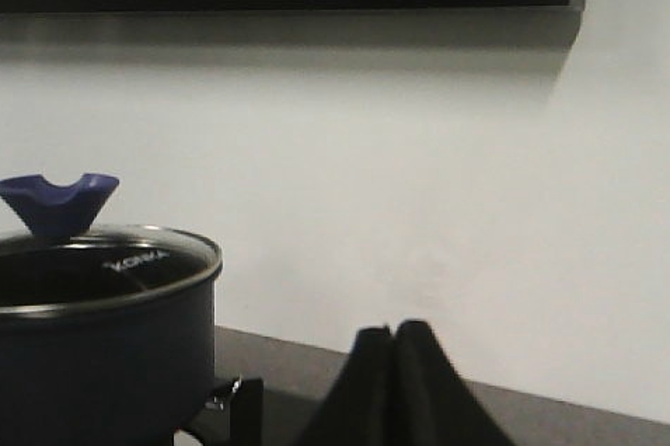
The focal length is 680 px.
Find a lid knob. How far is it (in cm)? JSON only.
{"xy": [52, 209], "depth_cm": 37.7}
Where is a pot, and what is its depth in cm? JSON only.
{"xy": [80, 324], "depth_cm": 31.5}
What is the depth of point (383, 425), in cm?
8.1
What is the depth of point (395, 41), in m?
0.586
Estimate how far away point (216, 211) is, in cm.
68.8
